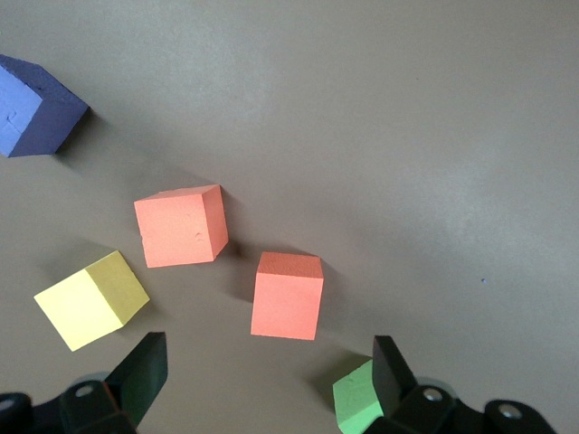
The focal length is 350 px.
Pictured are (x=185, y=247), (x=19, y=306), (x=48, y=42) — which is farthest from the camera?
(x=19, y=306)

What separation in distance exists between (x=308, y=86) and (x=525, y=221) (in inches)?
10.15

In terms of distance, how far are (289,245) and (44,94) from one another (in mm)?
253

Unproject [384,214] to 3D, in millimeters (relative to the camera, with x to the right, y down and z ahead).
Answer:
(93, -6, 355)

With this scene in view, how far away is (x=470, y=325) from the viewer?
15.00 inches

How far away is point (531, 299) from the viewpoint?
1.223ft

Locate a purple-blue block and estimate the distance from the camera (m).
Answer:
(32, 107), 0.280 m

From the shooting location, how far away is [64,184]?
0.354m

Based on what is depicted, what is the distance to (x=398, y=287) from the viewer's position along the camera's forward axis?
0.373m

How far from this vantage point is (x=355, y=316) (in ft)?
1.251

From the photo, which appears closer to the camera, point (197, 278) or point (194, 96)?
point (194, 96)

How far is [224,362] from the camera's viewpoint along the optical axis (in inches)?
15.62

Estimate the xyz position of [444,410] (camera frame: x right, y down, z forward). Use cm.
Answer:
(4.3, 5.4, 9.9)

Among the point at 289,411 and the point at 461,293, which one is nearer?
the point at 461,293

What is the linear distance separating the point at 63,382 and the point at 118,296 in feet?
0.552

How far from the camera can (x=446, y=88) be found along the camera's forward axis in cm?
32.7

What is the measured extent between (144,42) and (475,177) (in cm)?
34.2

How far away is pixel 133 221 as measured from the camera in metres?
0.362
